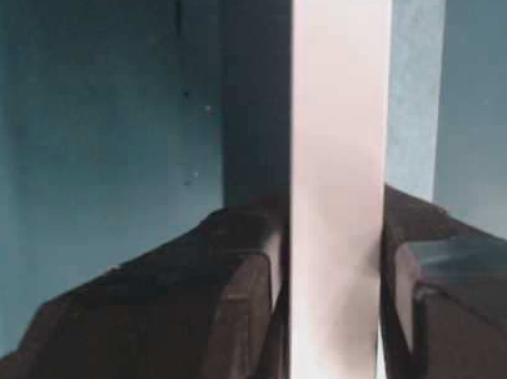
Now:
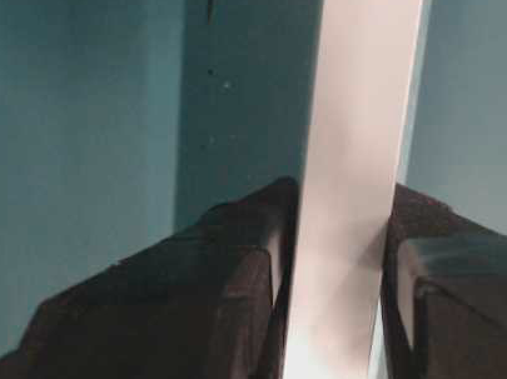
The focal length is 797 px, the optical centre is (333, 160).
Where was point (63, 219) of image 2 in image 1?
[38, 279]
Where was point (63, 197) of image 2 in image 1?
[35, 253]
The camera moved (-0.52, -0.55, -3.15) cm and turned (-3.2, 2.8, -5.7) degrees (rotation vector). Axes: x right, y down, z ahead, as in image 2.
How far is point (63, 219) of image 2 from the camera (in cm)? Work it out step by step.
In image 1: (38, 279)
Lens distortion: small
Corrected for the turn = (38, 279) rotated by (3.2, -2.8, 5.7) degrees = (-14, 204)
Parallax in x = -14 - 63 = -77 px
Pixels from centre = -14 - 333 = -347 px
Depth = (focal length · move right - pixels from centre · move ahead) / parallax = (797 · (-0.52) - (-347) · (-3.15)) / (-77) = (-414.44 - 1093.05) / (-77) = -1507.49 / (-77) = 19.6 cm
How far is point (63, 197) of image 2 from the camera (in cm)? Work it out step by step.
In image 1: (35, 253)
Lens distortion: small
Corrected for the turn = (35, 253) rotated by (3.2, -2.8, 5.7) degrees = (-15, 177)
Parallax in x = -15 - 63 = -78 px
Pixels from centre = -15 - 333 = -348 px
Depth = (focal length · move right - pixels from centre · move ahead) / parallax = (797 · (-0.52) - (-348) · (-3.15)) / (-78) = (-414.44 - 1096.2) / (-78) = -1510.64 / (-78) = 19.4 cm
